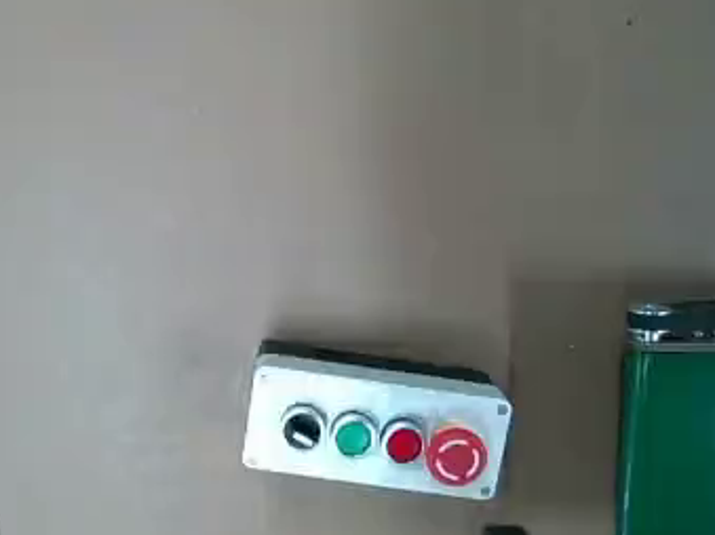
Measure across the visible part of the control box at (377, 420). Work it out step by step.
Physical size ≈ 17.2 cm
Edge pixels: (249, 402), (508, 440)
Size in pixels = sqrt((508 - 249)^2 + (440 - 402)^2) = 262 px
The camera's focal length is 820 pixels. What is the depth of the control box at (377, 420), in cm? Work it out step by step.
Depth = focal length * physical size / size in pixels = 820 * 17.2 / 262 = 53.8 cm
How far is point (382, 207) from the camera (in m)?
0.579
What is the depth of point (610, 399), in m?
0.604
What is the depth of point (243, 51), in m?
0.560
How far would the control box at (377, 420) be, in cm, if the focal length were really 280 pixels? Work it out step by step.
Depth = focal length * physical size / size in pixels = 280 * 17.2 / 262 = 18.4 cm
